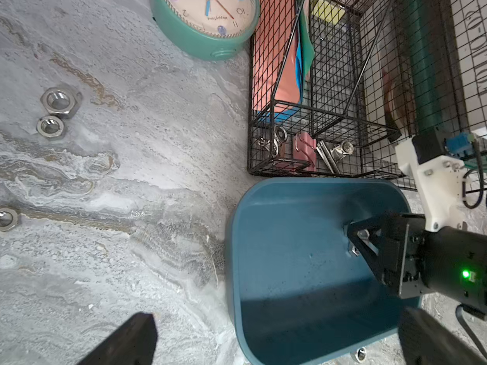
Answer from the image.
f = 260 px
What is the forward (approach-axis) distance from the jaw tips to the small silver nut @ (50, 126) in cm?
16.4 centimetres
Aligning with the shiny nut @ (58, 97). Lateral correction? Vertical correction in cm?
Left by 19.8 centimetres / up by 3.8 centimetres
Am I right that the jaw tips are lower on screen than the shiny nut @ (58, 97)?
Yes
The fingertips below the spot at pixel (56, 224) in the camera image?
Yes
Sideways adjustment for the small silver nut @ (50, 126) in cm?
Left by 20.4 centimetres
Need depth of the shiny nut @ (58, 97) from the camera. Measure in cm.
23.5 centimetres
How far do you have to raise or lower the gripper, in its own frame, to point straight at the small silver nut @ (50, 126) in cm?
Up by 1.7 centimetres
